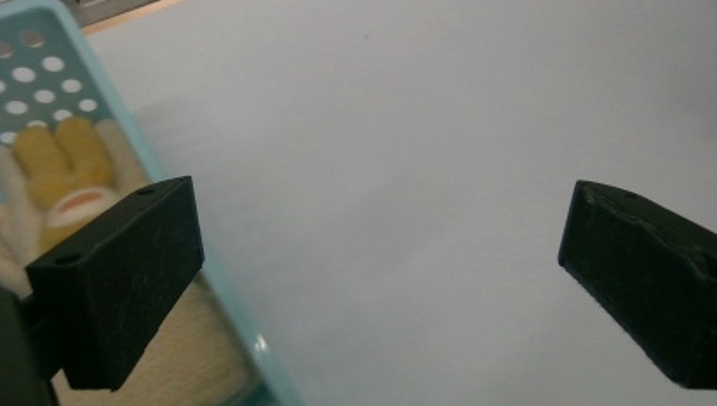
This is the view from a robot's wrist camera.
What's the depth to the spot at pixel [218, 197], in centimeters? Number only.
23.1
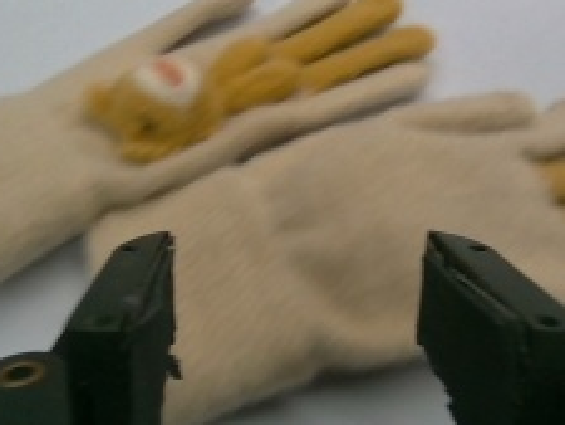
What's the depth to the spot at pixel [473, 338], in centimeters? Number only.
8.1
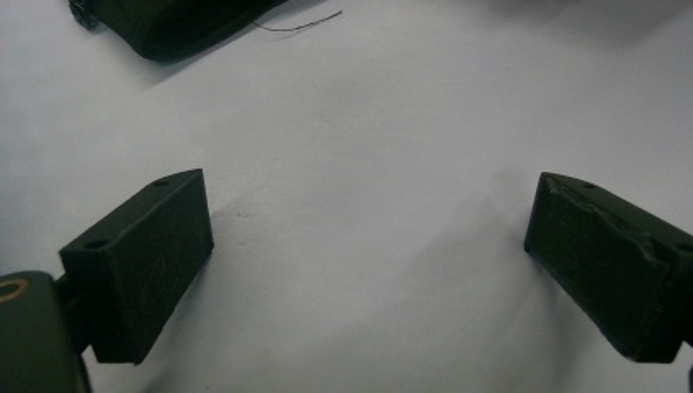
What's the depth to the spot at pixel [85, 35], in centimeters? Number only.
13.1
